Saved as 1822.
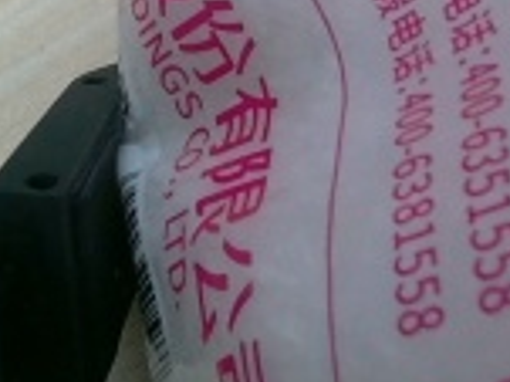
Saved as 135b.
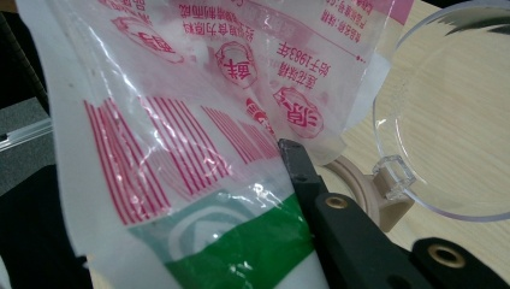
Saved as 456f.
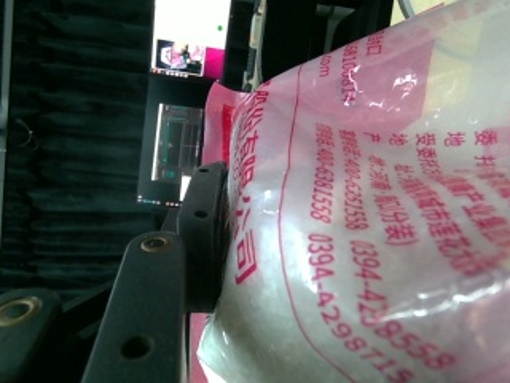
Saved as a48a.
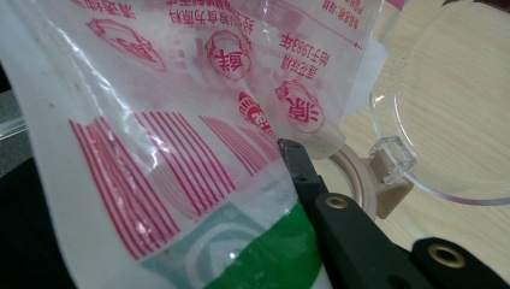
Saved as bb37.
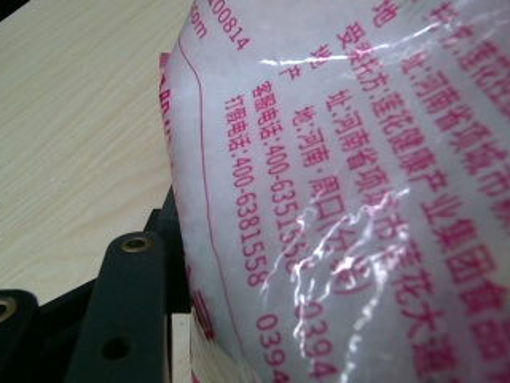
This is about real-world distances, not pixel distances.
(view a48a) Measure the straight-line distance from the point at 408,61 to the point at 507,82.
About 4.1 in, straight-line.

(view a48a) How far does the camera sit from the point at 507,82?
11.4 in.

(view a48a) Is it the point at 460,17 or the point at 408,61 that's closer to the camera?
Looks like the point at 408,61.

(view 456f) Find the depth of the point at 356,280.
The point at 356,280 sits about 2.7 in away.

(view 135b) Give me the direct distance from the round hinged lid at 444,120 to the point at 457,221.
approx 4.7 in

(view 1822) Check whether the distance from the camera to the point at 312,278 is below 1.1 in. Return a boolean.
false

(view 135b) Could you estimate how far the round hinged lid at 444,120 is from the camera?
It's roughly 11.3 in from the lens.

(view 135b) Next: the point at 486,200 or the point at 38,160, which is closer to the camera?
The point at 486,200 is nearer.

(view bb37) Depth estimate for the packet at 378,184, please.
Close to 2.3 in.

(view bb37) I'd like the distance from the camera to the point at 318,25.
Roughly 2.8 in from the viewpoint.

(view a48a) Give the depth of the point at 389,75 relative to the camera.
About 12.0 in.

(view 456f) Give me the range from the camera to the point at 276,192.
Roughly 3.3 in from the viewpoint.

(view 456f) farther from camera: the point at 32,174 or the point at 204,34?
The more distant is the point at 32,174.

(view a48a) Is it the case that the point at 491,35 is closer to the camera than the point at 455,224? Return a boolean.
false

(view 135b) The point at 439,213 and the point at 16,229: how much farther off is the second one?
4.6 in.

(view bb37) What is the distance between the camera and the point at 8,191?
Its depth is about 8.7 in.

